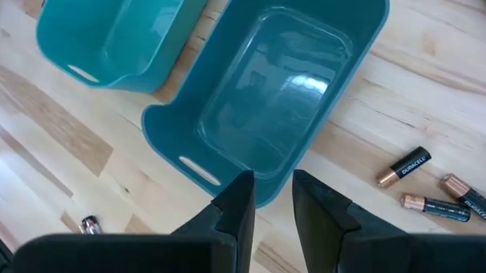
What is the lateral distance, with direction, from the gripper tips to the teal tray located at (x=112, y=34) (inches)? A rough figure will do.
8 in left or so.
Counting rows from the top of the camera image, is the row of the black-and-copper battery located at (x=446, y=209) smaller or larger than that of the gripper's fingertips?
The row number is larger for the black-and-copper battery located at (x=446, y=209).
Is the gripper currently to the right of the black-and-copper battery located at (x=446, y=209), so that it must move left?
no
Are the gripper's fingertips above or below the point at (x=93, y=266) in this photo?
The gripper's fingertips appear above the point at (x=93, y=266) in the photo.
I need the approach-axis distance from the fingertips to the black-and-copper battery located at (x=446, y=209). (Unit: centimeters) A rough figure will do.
9 cm more.
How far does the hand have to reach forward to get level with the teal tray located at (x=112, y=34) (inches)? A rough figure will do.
Something like 11 in.
